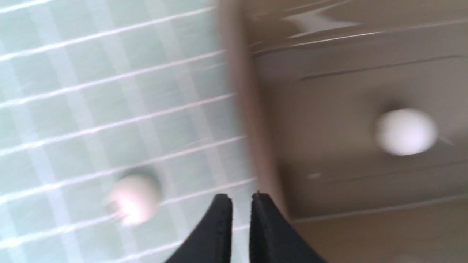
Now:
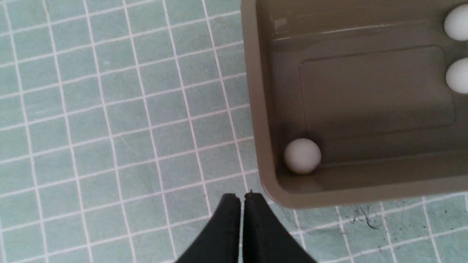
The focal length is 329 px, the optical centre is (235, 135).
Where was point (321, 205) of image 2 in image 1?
out of view
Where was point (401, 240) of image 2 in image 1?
out of view
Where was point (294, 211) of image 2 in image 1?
out of view
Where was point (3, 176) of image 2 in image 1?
out of view
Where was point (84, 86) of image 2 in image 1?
out of view
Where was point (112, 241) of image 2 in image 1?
out of view
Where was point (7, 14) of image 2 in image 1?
out of view
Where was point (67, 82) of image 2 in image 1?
out of view
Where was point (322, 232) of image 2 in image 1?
out of view
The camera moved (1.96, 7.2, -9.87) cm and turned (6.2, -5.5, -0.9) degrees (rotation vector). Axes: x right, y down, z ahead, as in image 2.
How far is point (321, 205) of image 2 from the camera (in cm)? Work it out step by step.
Match in image 1: out of view, so can't triangulate
Depth ≈ 28.8 cm
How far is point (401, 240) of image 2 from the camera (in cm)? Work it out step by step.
Match in image 1: out of view, so can't triangulate
Depth ≈ 36.6 cm
